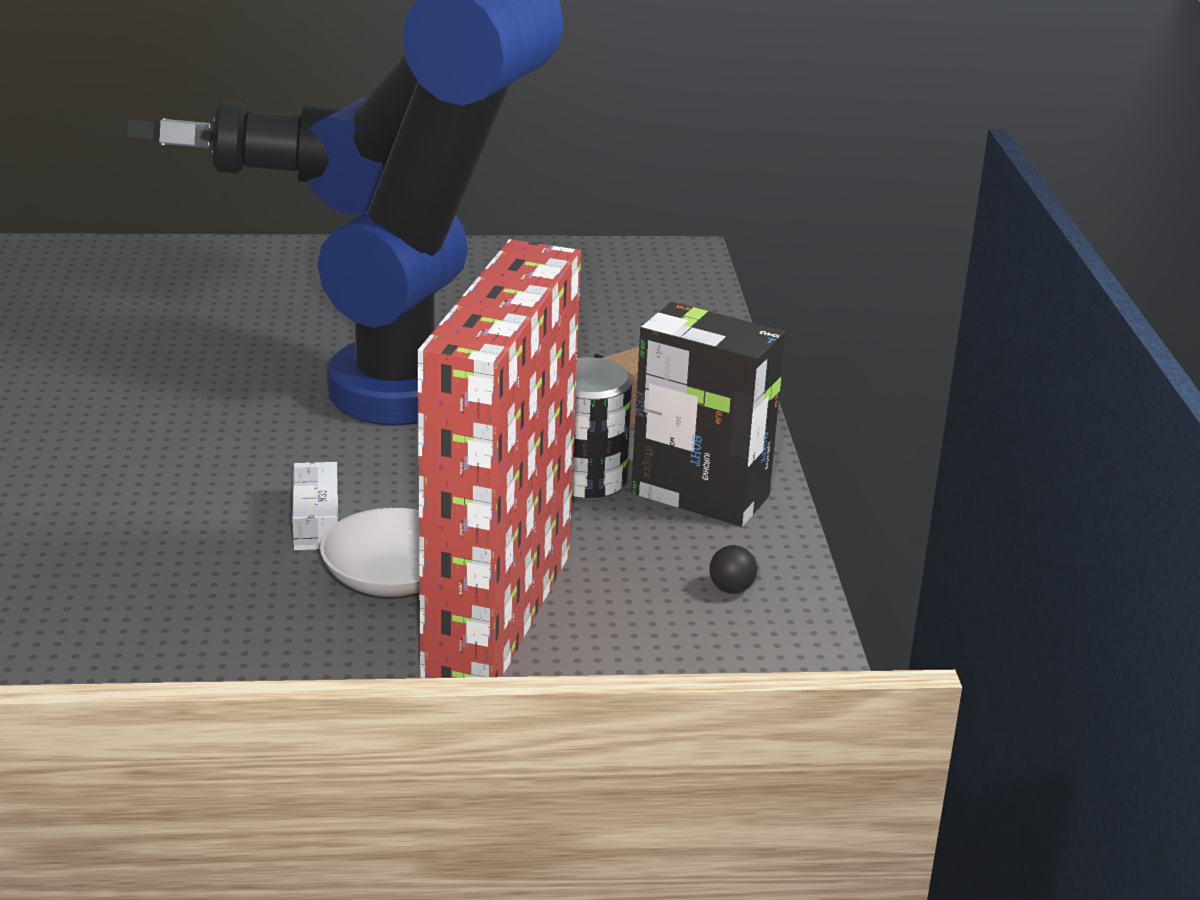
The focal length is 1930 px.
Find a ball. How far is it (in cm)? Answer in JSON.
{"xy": [733, 569], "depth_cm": 158.0}
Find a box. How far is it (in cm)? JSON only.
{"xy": [706, 412], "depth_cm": 165.9}
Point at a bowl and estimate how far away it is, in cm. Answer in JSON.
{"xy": [375, 551], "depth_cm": 162.8}
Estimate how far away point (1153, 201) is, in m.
4.784
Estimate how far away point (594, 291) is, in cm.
210.4
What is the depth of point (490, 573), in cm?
141.9
